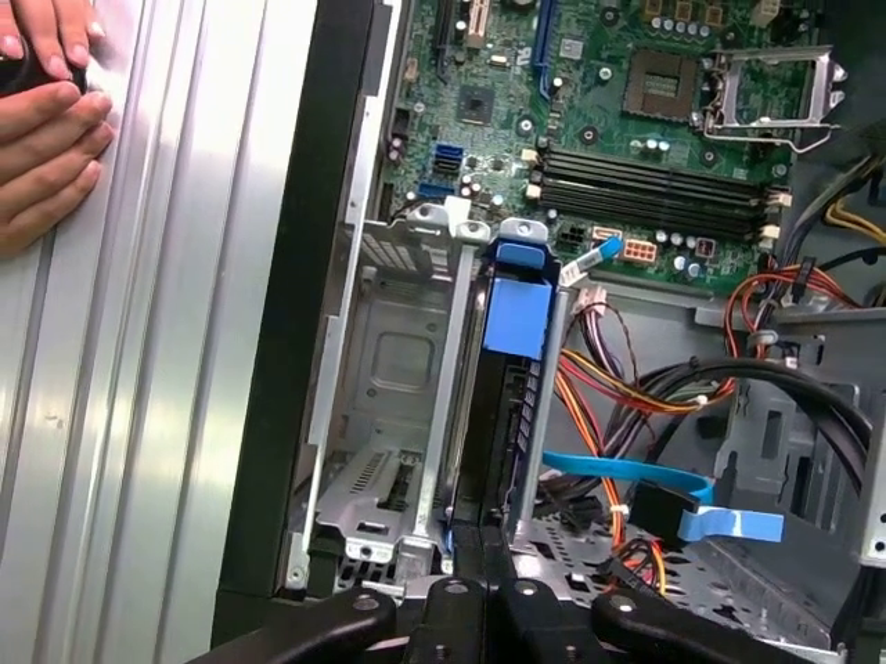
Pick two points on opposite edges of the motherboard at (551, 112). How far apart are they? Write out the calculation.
Physical size: about 24.7 cm
Endpoints: (398, 86), (793, 154)
Size in pixels = sqrt((793 - 398)^2 + (154 - 86)^2) = 401 px
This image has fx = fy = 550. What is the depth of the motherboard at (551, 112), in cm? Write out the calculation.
Depth = focal length * physical size / size in pixels = 550 * 24.7 / 401 = 33.9 cm
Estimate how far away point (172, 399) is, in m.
0.36
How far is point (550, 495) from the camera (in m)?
0.28
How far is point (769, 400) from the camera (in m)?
0.29
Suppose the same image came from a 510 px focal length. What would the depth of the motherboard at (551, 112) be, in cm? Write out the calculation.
Depth = focal length * physical size / size in pixels = 510 * 24.7 / 401 = 31.4 cm
